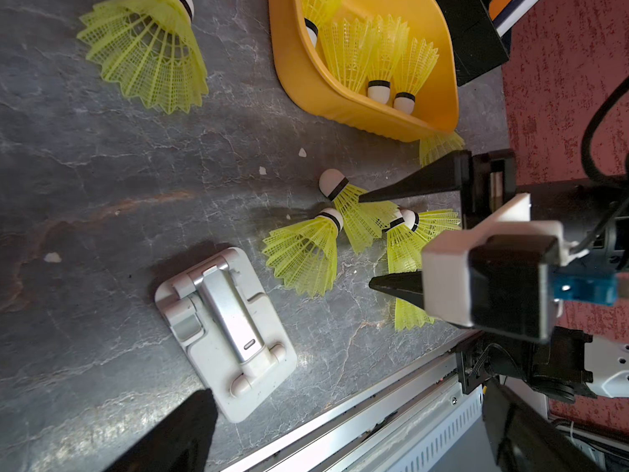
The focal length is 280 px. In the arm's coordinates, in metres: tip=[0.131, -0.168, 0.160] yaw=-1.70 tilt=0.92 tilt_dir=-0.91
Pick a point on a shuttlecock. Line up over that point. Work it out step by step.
Shuttlecock: at (299, 249)
Spot straight below the gripper: (219, 341)
Gap right in the image ≈ 0.069 m
Gap up in the image ≈ 0.065 m
Image right, in the arm's axes = (cos(yaw), sin(yaw)) = (cos(-1.70), sin(-1.70)) = (-0.129, -0.992)
Image up, in the arm's axes = (-sin(yaw), cos(yaw)) = (0.992, -0.129)
Move = gap right × image right + gap up × image up = 0.069 × (-0.129, -0.992) + 0.065 × (0.992, -0.129) = (0.056, -0.077) m
New position = tip + move = (0.131, -0.168) + (0.056, -0.077) = (0.187, -0.245) m
Length of the move = √(0.056² + (-0.077)²) = 0.095 m
Already lined up (within 0.02 m)? 0.095 ≥ 0.02, so no
